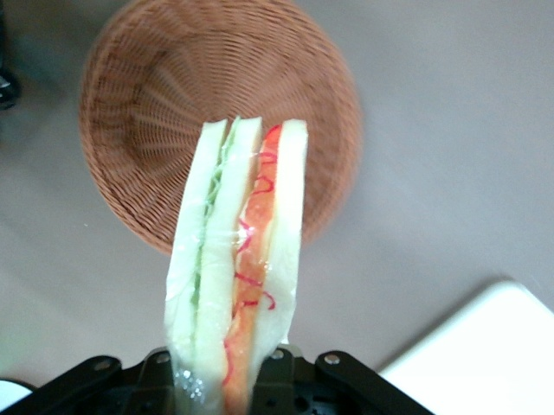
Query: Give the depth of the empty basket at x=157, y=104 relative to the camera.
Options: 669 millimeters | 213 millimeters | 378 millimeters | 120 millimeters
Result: 378 millimeters
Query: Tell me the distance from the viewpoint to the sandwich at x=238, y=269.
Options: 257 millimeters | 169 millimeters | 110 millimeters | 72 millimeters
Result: 110 millimeters
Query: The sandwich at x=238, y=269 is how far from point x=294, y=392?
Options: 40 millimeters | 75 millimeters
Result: 40 millimeters
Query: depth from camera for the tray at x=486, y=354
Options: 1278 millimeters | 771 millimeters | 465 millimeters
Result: 465 millimeters
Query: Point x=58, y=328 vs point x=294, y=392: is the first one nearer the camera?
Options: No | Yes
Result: No
